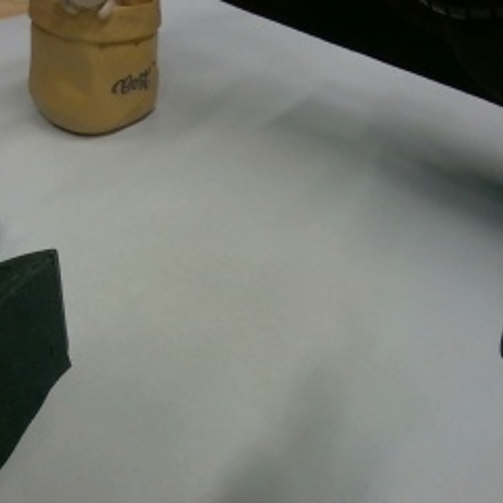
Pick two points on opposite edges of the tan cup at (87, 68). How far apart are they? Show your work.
Physical size ~ 7.6 cm
Endpoints: (30, 68), (156, 68)
Size in pixels = 156 - 30 = 126 px
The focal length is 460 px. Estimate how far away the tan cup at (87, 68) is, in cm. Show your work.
Depth = focal length * physical size / size in pixels = 460 * 7.6 / 126 = 27.7 cm
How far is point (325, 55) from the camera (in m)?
0.457
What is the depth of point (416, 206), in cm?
29.4
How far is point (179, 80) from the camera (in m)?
0.370
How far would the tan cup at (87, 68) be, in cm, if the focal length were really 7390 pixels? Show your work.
Depth = focal length * physical size / size in pixels = 7390 * 7.6 / 126 = 445.7 cm
